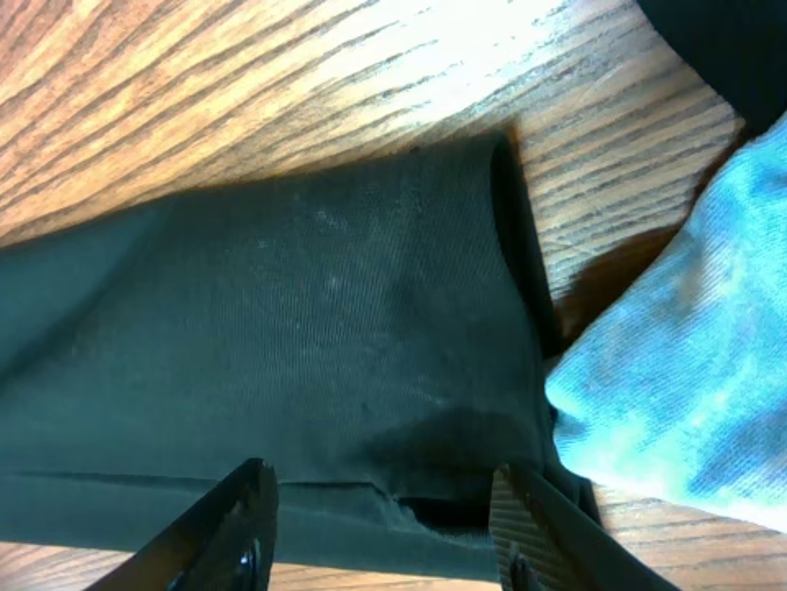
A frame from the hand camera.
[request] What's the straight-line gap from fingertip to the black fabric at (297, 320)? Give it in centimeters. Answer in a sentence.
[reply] Right now, the black fabric at (297, 320) is 7.8 cm from the gripper tips.
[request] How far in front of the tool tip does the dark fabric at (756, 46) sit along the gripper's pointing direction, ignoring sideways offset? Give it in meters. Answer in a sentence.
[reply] Along where the gripper points, the separation between its tips and the dark fabric at (756, 46) is 0.032 m.
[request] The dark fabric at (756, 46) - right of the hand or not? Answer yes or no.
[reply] yes
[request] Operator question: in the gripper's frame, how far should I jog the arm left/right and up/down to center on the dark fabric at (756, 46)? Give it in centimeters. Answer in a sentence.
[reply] The alignment correction needed for the dark fabric at (756, 46) in the gripper's frame is 6.6 cm to the right and 7.2 cm up.
